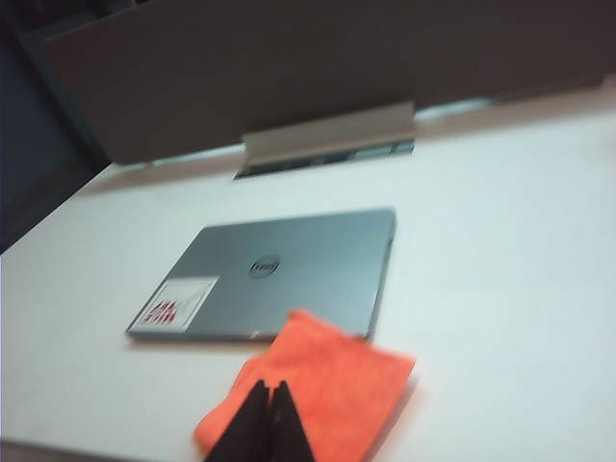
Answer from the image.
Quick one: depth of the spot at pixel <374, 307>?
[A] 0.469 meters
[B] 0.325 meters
A
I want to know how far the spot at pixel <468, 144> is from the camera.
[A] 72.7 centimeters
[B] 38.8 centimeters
A
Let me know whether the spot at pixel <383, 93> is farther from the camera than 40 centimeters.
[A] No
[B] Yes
B
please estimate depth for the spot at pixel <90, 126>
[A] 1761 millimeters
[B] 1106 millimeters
B
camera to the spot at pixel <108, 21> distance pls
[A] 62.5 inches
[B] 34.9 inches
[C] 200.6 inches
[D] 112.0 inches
B
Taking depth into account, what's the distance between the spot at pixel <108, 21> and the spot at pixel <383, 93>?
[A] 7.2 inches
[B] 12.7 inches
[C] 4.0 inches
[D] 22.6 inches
D
